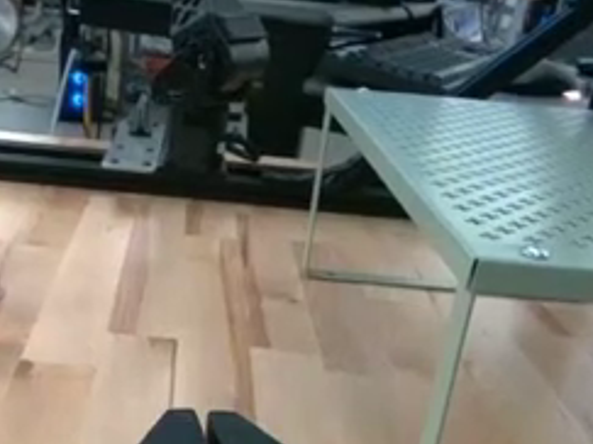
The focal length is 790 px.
camera-to-spot at (x=250, y=201) distance	0.721 m
the spot at (x=233, y=47) range from camera	0.689 m
sensor-to-spot at (x=582, y=328) distance	0.573 m
the spot at (x=357, y=345) depth (from camera)	0.501 m
